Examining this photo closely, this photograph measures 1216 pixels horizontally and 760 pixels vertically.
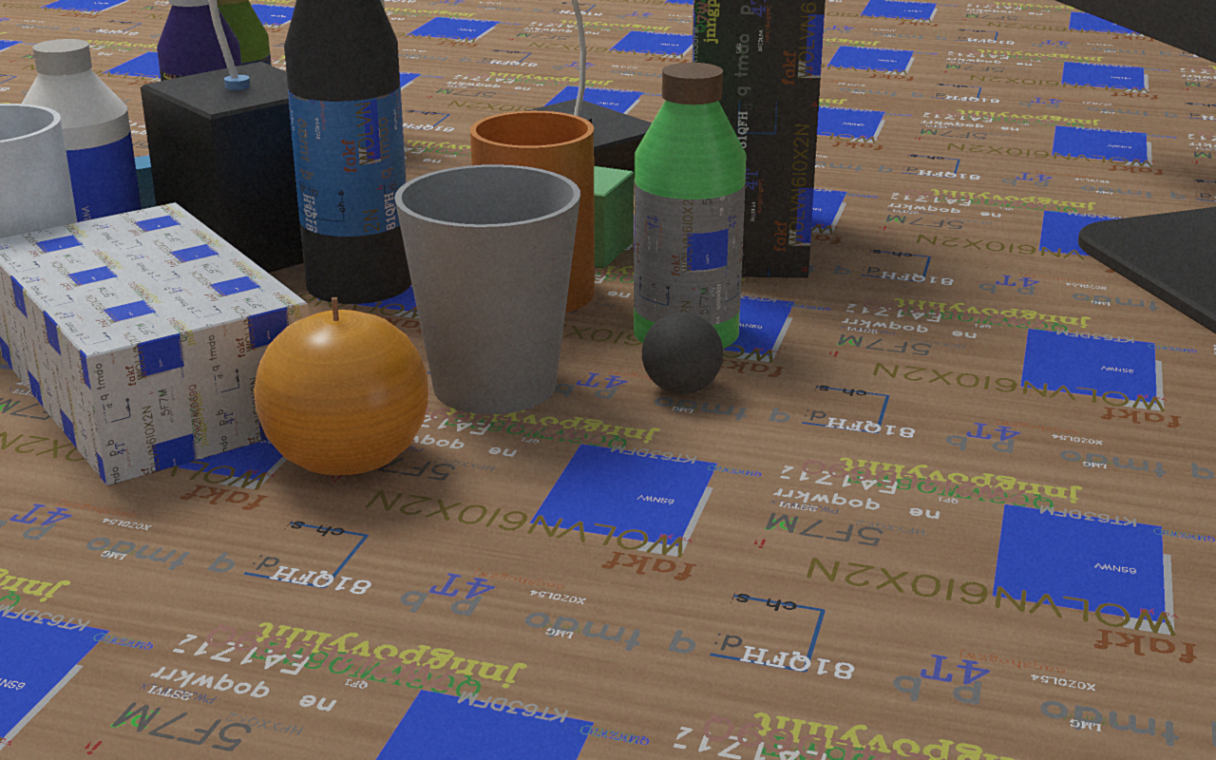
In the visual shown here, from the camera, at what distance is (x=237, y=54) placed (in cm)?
100.9

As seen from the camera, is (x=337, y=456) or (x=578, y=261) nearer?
(x=337, y=456)

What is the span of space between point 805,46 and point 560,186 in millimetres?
179

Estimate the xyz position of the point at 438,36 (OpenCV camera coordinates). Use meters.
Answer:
(-0.152, -0.309, 1.410)

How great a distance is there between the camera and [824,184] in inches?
41.25

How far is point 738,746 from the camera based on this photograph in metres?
0.531

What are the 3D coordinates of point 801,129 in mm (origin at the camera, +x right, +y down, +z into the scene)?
(106, -138, 862)

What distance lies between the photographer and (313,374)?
65.7 cm

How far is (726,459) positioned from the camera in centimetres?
71.0

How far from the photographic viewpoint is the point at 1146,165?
1083 millimetres

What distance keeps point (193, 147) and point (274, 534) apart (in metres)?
0.310

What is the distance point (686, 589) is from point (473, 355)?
6.92 inches

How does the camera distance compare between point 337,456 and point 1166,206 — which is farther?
point 1166,206

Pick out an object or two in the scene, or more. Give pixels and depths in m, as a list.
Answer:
- ball [682, 352]: 0.744 m
- bottle [689, 206]: 0.775 m

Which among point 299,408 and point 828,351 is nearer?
point 299,408

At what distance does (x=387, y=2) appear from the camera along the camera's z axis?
1532 millimetres

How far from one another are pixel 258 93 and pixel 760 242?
297 mm

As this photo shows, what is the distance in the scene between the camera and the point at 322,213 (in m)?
0.847
